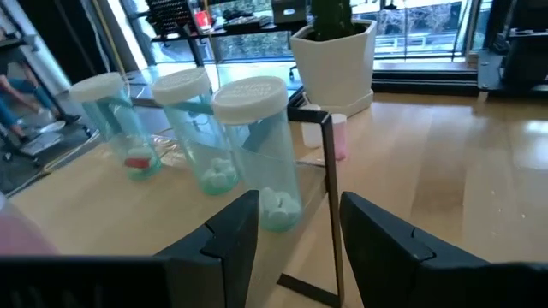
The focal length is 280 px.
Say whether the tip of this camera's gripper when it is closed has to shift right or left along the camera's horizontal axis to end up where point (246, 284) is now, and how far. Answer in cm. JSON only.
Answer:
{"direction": "left", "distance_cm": 1.9}

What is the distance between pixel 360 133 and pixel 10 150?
3266 mm

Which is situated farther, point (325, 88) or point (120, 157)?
point (325, 88)

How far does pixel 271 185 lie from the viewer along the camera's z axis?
12.0 cm

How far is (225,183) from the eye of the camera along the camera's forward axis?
151 mm

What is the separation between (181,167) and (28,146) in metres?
3.24

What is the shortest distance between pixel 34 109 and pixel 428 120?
140.55 inches

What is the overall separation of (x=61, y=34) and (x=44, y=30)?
6.30 inches

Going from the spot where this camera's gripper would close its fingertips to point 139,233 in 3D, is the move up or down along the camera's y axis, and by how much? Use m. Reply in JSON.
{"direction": "down", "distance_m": 0.019}

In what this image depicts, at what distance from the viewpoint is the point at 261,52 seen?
3.43 m

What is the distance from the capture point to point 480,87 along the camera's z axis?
45.3 cm

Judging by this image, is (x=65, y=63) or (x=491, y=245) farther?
(x=65, y=63)

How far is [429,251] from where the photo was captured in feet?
0.20

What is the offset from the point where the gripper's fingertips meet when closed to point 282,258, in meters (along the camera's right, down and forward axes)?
(-0.008, 0.024, 0.007)

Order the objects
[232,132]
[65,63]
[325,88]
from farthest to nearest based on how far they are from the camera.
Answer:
[65,63] → [325,88] → [232,132]

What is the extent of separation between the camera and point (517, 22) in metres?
0.41

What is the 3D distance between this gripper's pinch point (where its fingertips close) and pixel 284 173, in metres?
0.02

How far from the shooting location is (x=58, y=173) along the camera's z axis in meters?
0.20

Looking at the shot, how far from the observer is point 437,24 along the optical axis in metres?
2.73

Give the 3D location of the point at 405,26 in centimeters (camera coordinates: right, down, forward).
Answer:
(132.2, -133.9, 281.6)

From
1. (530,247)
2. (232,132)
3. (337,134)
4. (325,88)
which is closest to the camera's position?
(232,132)

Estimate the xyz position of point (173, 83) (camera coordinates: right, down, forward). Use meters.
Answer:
(-0.046, -0.032, 0.122)

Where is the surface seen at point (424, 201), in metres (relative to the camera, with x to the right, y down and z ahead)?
(0.166, 0.050, 0.308)

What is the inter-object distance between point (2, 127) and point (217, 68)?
2240 millimetres

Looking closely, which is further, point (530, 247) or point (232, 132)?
point (530, 247)

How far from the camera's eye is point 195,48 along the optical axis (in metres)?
2.53

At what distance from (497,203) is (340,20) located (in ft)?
1.09
